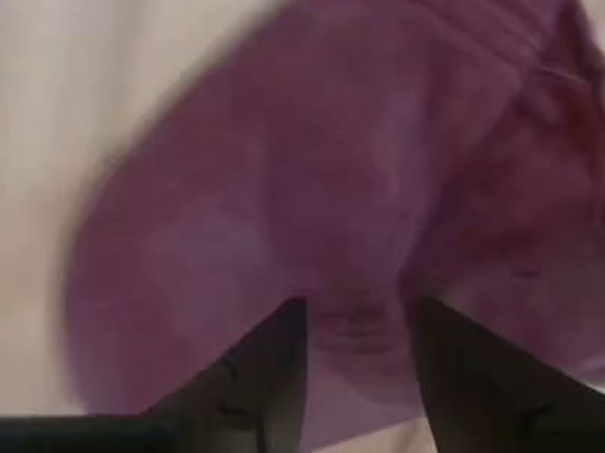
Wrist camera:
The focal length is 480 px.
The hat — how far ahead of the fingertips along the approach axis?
Around 5.3 centimetres
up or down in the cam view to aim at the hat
Up
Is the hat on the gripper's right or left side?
Right
